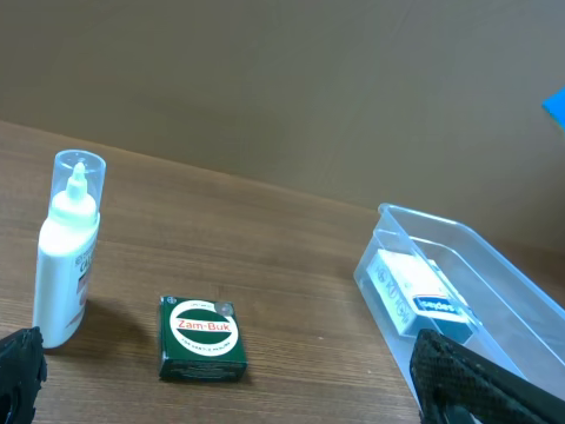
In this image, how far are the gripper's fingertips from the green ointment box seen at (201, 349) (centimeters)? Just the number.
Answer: 20.0
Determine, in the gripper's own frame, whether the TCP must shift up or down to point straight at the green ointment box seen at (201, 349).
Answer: down
